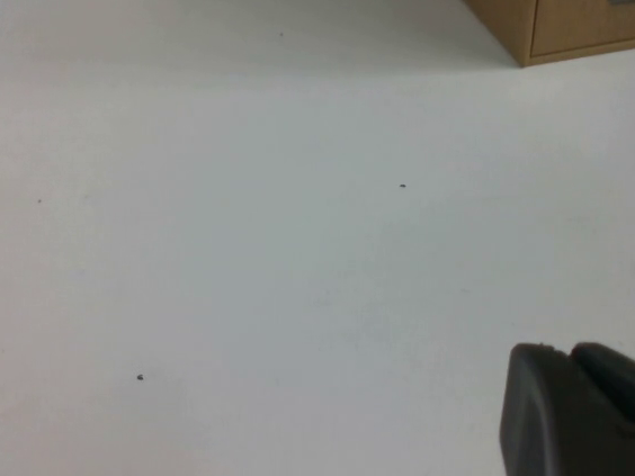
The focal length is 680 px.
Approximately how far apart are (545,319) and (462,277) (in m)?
0.034

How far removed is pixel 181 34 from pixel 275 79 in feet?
0.356

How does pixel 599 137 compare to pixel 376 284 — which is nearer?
pixel 376 284

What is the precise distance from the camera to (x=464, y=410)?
210mm

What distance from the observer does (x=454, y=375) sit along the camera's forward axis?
0.221 m

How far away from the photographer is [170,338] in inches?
9.67

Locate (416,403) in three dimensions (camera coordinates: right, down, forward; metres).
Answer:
(0.031, 0.052, 0.214)

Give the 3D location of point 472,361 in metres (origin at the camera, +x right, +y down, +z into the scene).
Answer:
(0.050, 0.041, 0.225)

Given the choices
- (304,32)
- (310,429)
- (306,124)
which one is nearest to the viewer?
(310,429)

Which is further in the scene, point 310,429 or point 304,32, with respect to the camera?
point 304,32

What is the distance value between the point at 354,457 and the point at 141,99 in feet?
0.886

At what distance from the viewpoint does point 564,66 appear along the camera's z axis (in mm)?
373

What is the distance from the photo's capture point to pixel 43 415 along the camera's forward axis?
0.224 metres

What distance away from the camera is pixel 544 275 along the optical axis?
0.829 ft

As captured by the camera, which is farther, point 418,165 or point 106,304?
point 418,165

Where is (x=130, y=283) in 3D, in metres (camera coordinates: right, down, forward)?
(-0.075, 0.018, 0.271)

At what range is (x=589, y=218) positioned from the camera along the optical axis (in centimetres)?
27.5

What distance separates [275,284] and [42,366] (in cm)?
8.8

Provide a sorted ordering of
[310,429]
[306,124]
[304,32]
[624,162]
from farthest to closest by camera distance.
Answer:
[304,32] > [306,124] > [624,162] > [310,429]

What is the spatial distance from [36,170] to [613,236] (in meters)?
0.270

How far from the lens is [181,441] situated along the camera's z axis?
211 mm

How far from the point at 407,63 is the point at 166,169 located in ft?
0.511

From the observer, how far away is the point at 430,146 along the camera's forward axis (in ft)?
1.076
